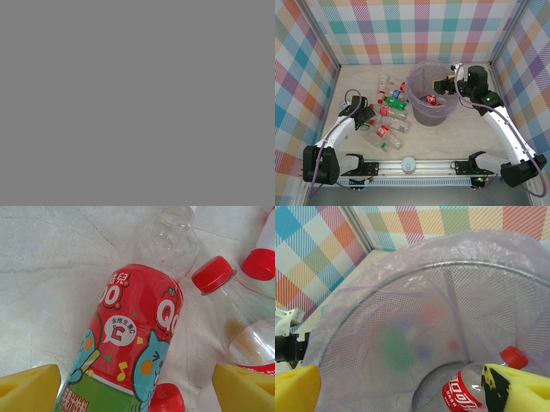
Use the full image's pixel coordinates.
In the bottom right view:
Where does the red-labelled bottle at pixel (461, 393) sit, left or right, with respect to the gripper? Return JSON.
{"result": "right"}
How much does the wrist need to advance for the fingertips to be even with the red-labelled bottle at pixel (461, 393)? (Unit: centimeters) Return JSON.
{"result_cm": 12}
